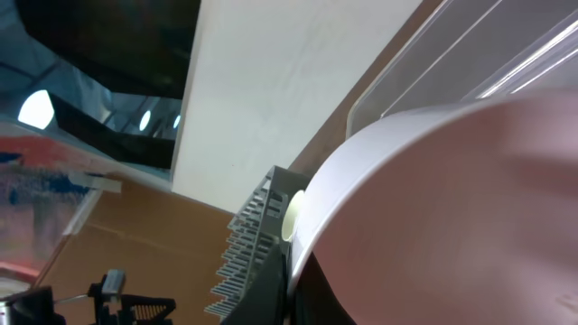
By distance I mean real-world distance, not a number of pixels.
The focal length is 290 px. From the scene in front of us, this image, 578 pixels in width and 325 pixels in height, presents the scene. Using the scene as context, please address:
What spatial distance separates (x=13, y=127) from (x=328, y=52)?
4.090ft

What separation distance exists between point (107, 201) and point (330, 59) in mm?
1001

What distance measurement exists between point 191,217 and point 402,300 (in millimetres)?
1171

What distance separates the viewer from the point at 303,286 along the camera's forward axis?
6.5cm

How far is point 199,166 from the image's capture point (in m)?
1.042

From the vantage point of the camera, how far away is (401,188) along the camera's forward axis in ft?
0.419

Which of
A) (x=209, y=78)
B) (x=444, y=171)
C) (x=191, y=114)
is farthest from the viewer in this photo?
(x=191, y=114)

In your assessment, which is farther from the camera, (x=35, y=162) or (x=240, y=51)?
(x=35, y=162)

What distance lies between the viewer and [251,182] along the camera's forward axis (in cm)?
106.8

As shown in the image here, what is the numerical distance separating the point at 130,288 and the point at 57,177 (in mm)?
505

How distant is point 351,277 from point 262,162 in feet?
2.719

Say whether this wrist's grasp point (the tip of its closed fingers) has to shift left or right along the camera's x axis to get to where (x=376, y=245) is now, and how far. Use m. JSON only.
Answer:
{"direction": "right", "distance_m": 0.042}

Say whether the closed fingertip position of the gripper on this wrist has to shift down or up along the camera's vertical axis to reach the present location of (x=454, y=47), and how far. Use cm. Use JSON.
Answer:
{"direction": "up", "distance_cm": 13.5}

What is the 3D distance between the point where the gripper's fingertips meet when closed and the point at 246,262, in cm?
64.6

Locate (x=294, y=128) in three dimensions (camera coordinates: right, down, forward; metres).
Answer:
(0.023, -0.090, 0.802)

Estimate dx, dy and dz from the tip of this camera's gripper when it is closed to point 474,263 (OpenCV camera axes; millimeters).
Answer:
(90, 14, 44)

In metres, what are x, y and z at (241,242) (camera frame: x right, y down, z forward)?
(-0.117, 0.212, 0.766)

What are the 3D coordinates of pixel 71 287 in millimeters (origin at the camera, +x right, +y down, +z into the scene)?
(-704, 414, 951)

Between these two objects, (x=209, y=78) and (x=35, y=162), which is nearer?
(x=209, y=78)

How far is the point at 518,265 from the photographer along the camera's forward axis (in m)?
0.132

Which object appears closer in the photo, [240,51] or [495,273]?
[495,273]

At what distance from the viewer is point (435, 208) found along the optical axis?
13.5cm

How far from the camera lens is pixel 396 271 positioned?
0.141 metres

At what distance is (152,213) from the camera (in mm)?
1162

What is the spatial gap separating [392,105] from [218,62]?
484mm

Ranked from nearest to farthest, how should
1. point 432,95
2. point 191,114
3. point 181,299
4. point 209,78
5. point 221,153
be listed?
point 432,95 < point 209,78 < point 191,114 < point 221,153 < point 181,299

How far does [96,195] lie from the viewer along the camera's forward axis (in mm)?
1116
